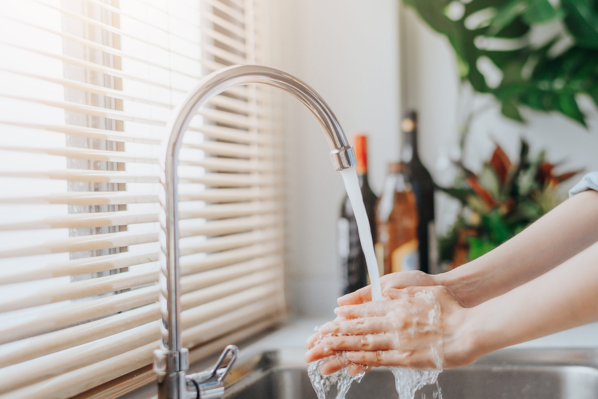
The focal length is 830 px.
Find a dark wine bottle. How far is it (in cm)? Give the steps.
Location: (351, 229)
Endpoints: (350, 291), (364, 135)
Size in pixels = √((364 − 350)² + (291 − 135)²) = 157 px
Real size ≈ 25.1 cm
Depth = focal length × real size ÷ size in pixels = 830 × 25.1 ÷ 157 = 132.7 cm
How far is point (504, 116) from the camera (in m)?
1.488
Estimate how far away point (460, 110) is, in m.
1.531
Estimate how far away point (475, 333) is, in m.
0.784
